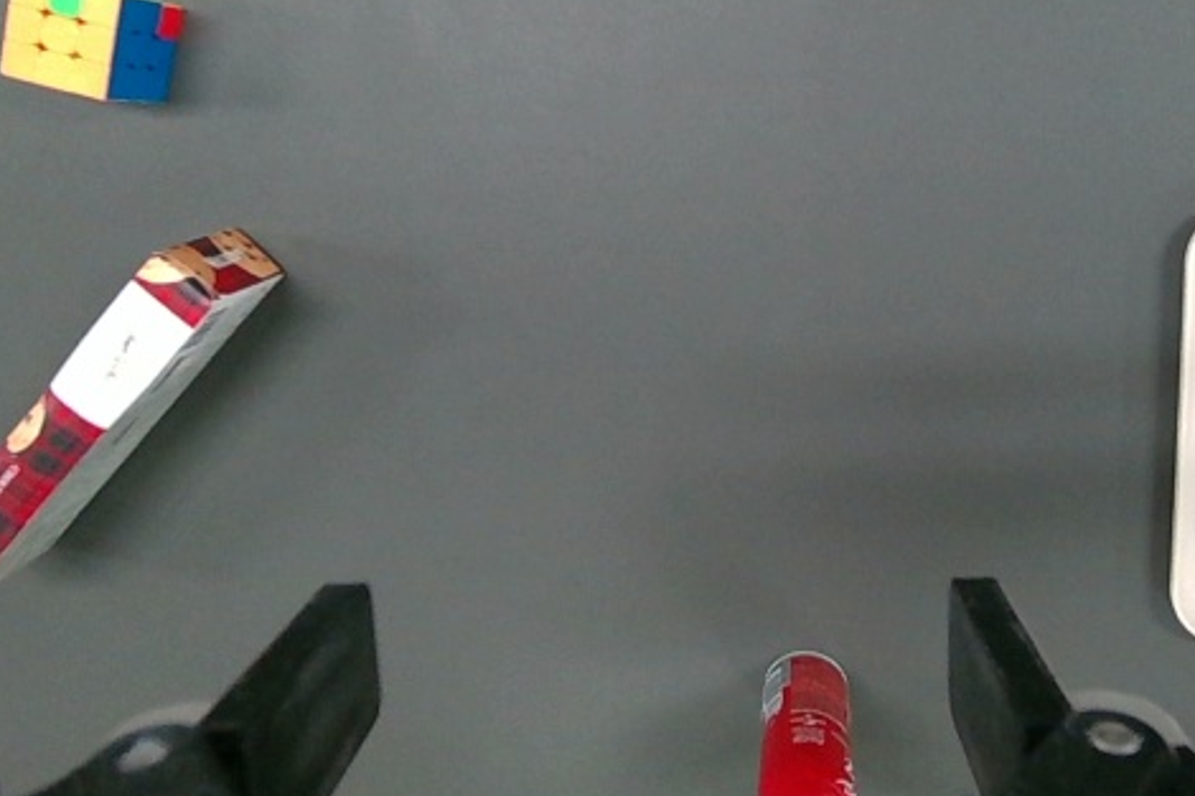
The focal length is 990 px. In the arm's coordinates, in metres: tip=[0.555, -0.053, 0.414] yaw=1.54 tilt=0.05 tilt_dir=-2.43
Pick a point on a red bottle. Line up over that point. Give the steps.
Red bottle: at (807, 756)
Spot straight below the gripper: (726, 266)
Gap right in the picture: about 0.044 m
Gap up in the picture: about -0.247 m
Picture right, in the arm's axes = (cos(yaw), sin(yaw)) = (cos(1.54), sin(1.54)) = (0.031, 1.000)
Picture up, in the arm's axes = (-sin(yaw), cos(yaw)) = (-1.000, 0.031)
Move = gap right * picture right + gap up * picture up = 0.044 * (0.031, 1.000) + (-0.247) * (-1.000, 0.031) = (0.248, 0.036) m
New position = tip + move = (0.555, -0.053) + (0.248, 0.036) = (0.803, -0.017) m
Distance to move = sqrt(0.248^2 + 0.036^2) = 0.251 m
Lined up already (within 0.02 m)? 0.251 >= 0.02, so no
